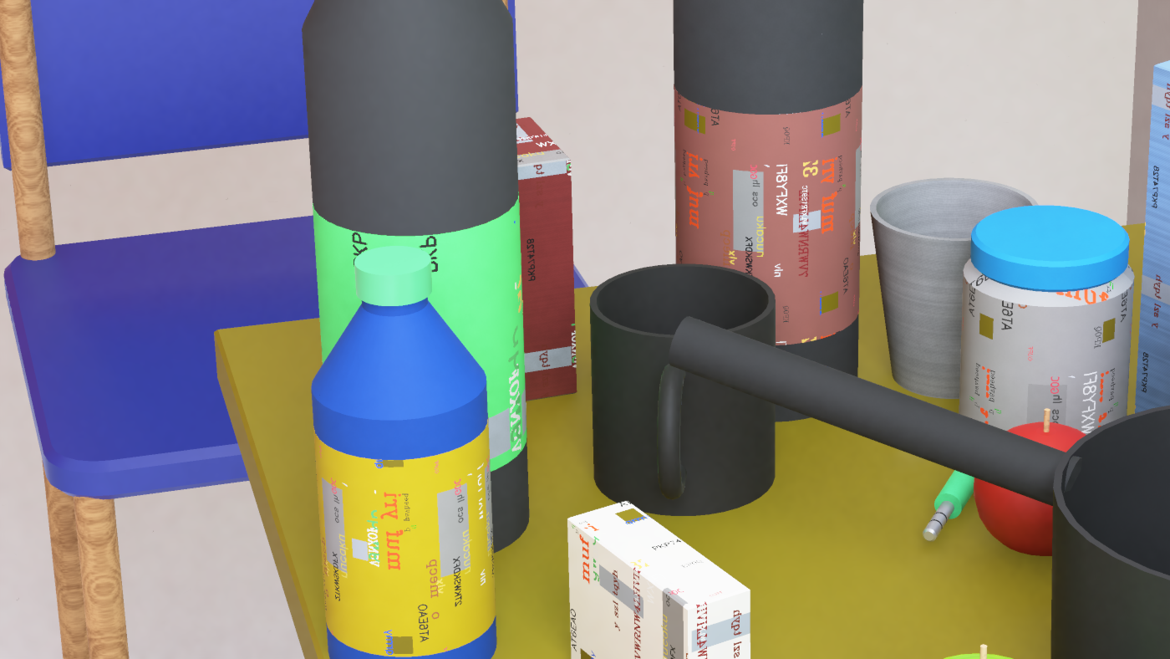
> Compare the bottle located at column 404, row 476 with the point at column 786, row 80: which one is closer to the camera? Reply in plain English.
Of the bottle located at column 404, row 476 and the point at column 786, row 80, nearest the camera position is the bottle located at column 404, row 476.
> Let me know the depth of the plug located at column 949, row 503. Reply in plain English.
From where the picture was taken, the plug located at column 949, row 503 is about 136 centimeters away.
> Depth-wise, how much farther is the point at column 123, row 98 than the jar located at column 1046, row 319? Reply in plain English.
Relative to the camera, the point at column 123, row 98 is deeper than the jar located at column 1046, row 319 by 107 centimeters.
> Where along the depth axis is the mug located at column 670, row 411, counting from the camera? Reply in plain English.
Looking through the camera, the mug located at column 670, row 411 is about 132 centimeters away.
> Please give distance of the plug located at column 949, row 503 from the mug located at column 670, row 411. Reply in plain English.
Taking depth into account, the plug located at column 949, row 503 and the mug located at column 670, row 411 are 14 centimeters apart.
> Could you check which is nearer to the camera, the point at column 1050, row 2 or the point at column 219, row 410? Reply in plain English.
In this photo, of the point at column 1050, row 2 and the point at column 219, row 410, the one closer to the camera is the point at column 219, row 410.
